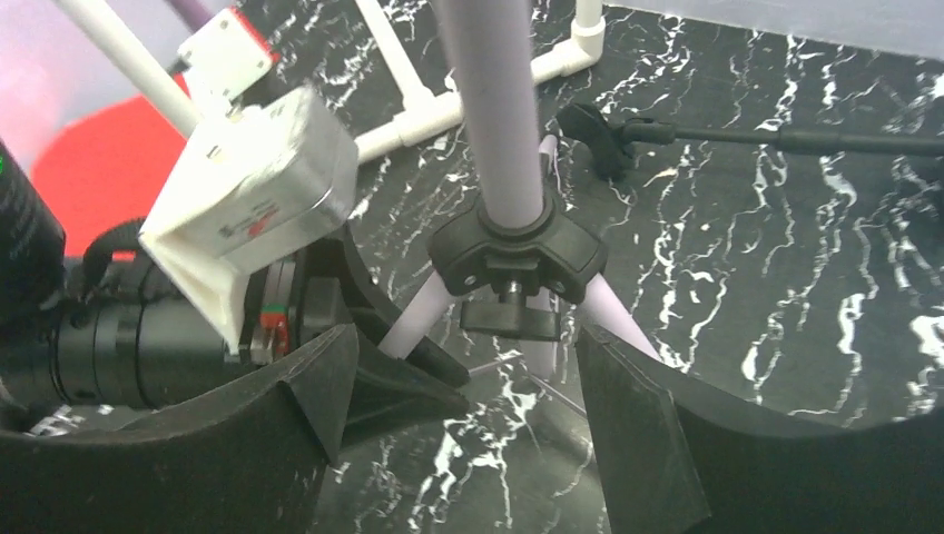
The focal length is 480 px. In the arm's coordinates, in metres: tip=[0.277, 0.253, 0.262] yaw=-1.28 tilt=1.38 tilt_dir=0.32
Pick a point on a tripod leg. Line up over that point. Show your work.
Tripod leg: pixel (431, 303)
Spot straight below the gripper: (519, 450)
Offset right in the image ~ -0.013 m
Offset up in the image ~ 0.024 m
Image right, in the arm's axes = (cos(yaw), sin(yaw)) = (cos(-1.28), sin(-1.28)) = (0.287, -0.958)
Image up, in the arm's axes = (-sin(yaw), cos(yaw)) = (0.958, 0.287)
Move = offset right * image right + offset up * image up = -0.013 * (0.287, -0.958) + 0.024 * (0.958, 0.287) = (0.019, 0.019) m
New position = tip + move = (0.277, 0.253) + (0.019, 0.019) = (0.296, 0.272) m
Distance to move = sqrt(0.019**2 + 0.019**2) = 0.027 m
Lined up before moving (within 0.02 m)? 0.027 >= 0.02, so no
